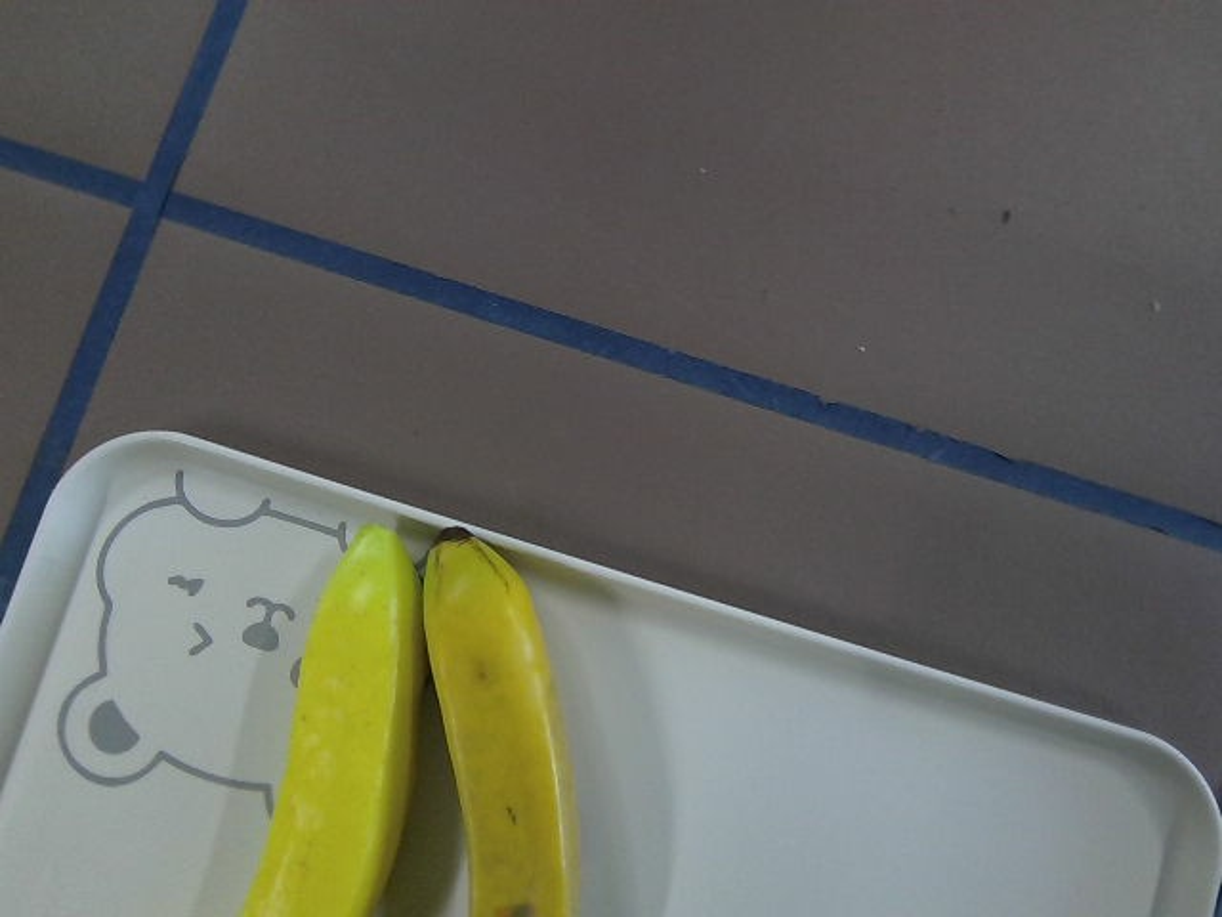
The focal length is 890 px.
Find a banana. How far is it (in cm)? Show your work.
Position in the image: (489, 663)
Opposite edges: (445, 733), (560, 714)
Apparent size = sqrt((560 - 445)**2 + (733 - 714)**2) = 117 px
Physical size ~ 3.3 cm
Distance from the camera = focal length * physical size / apparent size = 890 * 3.3 / 117 = 25.1 cm
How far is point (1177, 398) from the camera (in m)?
0.30
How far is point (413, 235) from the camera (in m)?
0.30
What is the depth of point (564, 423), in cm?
29.5
